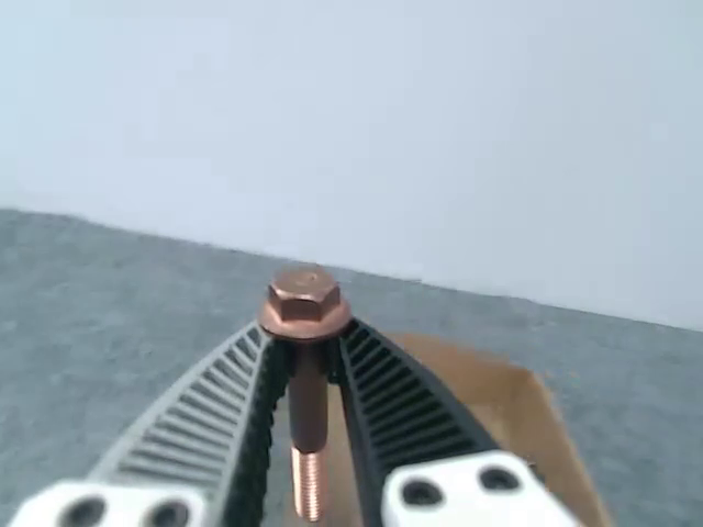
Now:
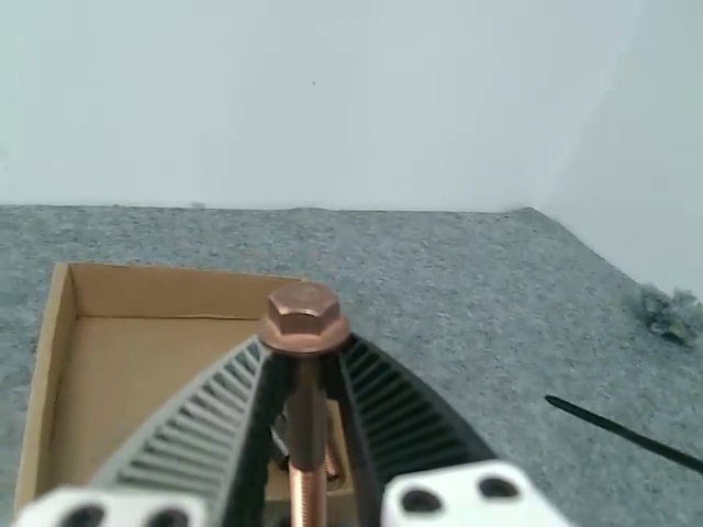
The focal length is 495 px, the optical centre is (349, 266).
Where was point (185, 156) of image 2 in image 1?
[407, 233]
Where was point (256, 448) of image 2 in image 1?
on the gripper
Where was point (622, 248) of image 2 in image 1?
out of view
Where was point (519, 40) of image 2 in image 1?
out of view
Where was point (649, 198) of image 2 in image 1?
out of view
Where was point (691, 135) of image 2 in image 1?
out of view
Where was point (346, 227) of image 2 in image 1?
[557, 324]
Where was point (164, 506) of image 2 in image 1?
on the gripper
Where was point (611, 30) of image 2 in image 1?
out of view
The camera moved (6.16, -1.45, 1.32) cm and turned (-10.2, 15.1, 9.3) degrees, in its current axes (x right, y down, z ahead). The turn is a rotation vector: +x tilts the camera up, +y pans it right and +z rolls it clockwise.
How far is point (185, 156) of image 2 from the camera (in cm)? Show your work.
Same point in image 1: (407, 233)
Lens distortion: small
With the camera's turn undone = (407, 233) rotated by (10.2, -15.1, -9.3) degrees = (262, 143)
Shift in x = 262 - 185 = 77 px
Pixels from centre = 262 - 349 = -87 px
Depth = (focal length * move right - pixels from centre * move ahead) / shift = (495 * 6.16 - (-87) * 1.32) / 77 = (3049.2 - (-114.84)) / 77 = 3164.04 / 77 = 41.1 cm
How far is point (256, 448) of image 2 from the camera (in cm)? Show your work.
Same point in image 1: it moves with the camera, so can't triangulate
Depth: about 8.7 cm
